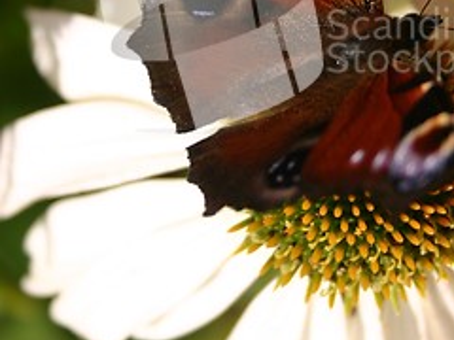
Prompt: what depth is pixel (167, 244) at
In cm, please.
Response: roughly 25.1 cm

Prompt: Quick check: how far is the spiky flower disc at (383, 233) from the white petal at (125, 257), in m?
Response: roughly 0.032 m

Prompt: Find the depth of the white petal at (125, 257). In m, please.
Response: roughly 0.250 m

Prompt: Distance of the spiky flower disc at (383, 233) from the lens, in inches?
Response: roughly 9.8 in

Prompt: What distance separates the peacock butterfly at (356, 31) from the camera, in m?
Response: roughly 0.243 m

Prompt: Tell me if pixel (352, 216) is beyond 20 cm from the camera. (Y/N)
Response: Y

